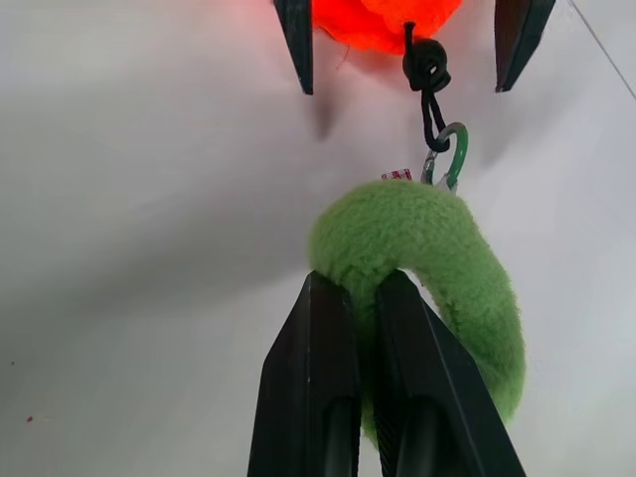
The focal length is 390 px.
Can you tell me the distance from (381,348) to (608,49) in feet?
0.98

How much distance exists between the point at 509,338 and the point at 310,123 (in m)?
0.12

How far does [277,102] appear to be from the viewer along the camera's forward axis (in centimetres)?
16.6

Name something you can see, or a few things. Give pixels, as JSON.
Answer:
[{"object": "fuzzy green ring", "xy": [437, 258]}]

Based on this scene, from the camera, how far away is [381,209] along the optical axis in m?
0.08

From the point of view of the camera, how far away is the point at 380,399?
2.76 inches

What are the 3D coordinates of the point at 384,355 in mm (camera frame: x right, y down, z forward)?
(12, 20, 67)

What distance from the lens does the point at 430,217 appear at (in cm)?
8.3

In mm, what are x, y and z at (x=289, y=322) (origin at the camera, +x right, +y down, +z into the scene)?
(-4, 16, 72)

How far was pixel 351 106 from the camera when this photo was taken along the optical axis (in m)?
0.18

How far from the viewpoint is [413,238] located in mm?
81

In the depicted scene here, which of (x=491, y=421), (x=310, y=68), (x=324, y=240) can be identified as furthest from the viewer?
(x=310, y=68)

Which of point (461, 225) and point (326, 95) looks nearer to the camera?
point (461, 225)

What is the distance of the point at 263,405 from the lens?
62 millimetres

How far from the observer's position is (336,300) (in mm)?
74

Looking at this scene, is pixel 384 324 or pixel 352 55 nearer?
pixel 384 324

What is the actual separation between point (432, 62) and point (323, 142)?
0.174 feet

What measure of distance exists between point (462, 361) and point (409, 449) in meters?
0.02
